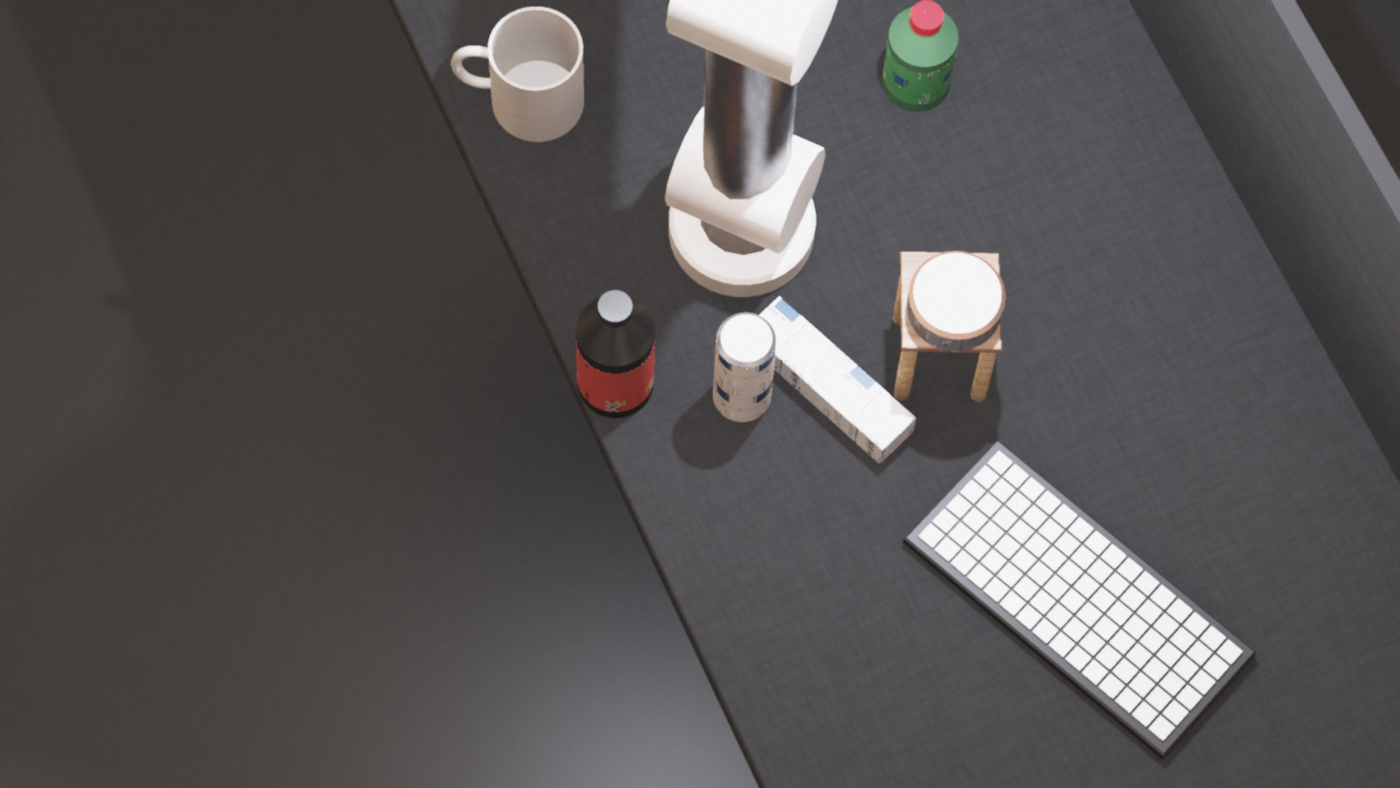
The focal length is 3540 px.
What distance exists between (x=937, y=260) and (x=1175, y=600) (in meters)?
0.371

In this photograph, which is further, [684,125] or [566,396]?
[566,396]

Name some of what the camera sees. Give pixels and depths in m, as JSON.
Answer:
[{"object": "bottle", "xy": [615, 355], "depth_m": 3.105}]

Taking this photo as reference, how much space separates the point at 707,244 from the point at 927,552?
35.3 cm

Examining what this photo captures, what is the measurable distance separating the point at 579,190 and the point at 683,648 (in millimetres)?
721

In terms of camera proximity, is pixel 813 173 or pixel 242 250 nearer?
pixel 813 173

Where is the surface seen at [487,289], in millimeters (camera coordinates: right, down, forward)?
(-241, -118, 4012)

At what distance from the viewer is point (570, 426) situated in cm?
394.9

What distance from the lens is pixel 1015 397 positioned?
323.8 centimetres

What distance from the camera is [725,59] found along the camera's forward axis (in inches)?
114.49

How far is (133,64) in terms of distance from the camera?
4.115 m

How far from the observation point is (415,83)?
4112 millimetres

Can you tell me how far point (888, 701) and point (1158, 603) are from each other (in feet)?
0.842

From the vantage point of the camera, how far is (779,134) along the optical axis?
304.3cm

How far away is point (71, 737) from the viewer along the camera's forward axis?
3.799 metres

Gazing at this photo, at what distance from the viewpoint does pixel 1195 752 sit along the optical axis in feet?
10.203

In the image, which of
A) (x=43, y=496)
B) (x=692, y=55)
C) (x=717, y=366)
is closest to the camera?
(x=717, y=366)

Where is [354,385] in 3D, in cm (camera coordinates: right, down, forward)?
(-38.7, -1.0, 396.4)
